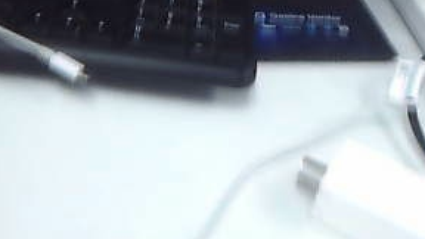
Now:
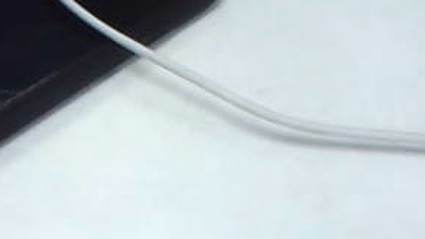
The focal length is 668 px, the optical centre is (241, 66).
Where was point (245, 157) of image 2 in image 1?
out of view
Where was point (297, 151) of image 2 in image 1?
out of view
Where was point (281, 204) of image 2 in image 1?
out of view
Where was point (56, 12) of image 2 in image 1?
out of view
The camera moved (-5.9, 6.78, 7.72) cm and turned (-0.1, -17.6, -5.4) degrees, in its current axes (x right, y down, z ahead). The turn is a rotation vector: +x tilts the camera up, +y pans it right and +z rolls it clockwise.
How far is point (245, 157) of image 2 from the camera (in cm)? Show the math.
Match in image 1: out of view, so can't triangulate
Estimated depth ~ 21.9 cm
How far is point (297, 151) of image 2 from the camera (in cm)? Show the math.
Match in image 1: out of view, so can't triangulate
Estimated depth ~ 22.3 cm
